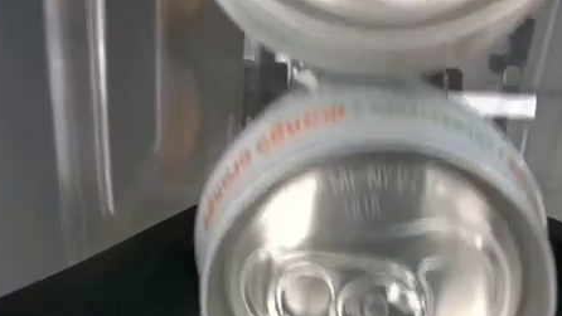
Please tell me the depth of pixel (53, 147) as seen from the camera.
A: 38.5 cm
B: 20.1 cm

B

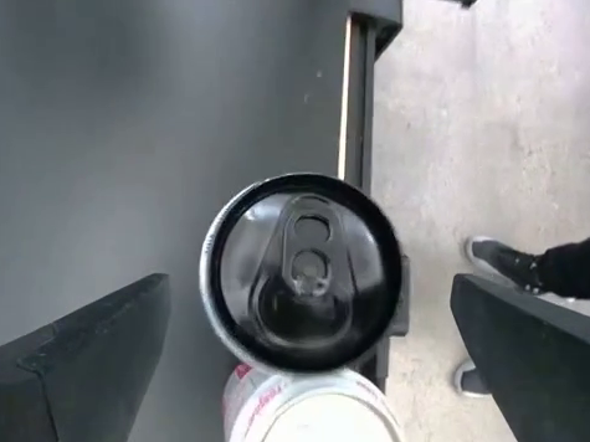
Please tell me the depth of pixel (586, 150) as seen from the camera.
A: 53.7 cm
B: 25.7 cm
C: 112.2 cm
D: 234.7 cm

C

